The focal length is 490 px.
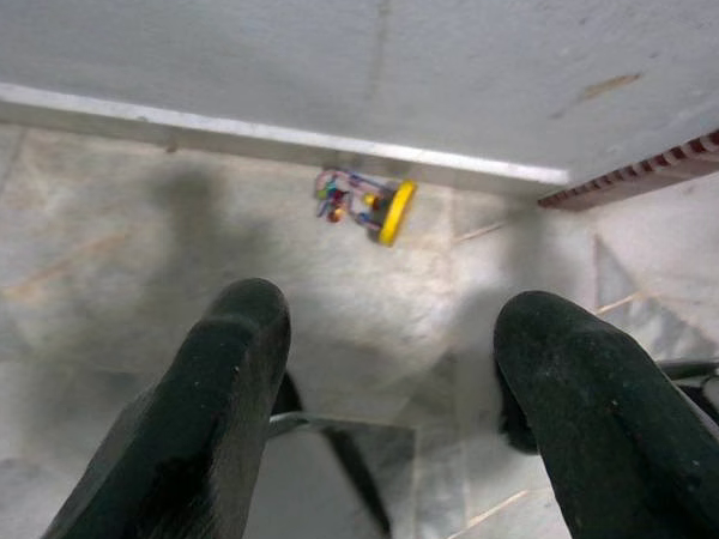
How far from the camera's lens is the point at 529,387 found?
9.5 cm

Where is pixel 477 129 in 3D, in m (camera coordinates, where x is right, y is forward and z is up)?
(0.118, 0.489, 0.140)

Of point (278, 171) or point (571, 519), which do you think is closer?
point (571, 519)

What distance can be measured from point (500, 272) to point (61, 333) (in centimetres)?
56.7

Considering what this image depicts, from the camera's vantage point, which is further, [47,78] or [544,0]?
[47,78]

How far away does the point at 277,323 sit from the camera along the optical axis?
92 mm

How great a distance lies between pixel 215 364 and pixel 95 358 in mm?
624

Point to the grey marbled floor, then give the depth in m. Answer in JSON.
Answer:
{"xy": [102, 232], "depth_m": 0.608}

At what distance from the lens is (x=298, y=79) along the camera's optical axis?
1.381 feet

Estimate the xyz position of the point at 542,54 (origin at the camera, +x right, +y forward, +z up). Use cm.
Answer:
(12.8, 34.1, 15.1)

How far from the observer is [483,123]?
47.0 cm

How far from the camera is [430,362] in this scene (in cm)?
65.1

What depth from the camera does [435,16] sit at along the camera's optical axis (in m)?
0.312

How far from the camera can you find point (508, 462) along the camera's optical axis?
25.85 inches

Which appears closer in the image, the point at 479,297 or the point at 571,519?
the point at 571,519

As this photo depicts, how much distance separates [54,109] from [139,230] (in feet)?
0.528

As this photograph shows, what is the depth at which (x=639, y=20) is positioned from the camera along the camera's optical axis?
29.2cm

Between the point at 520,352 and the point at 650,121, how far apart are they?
426 mm
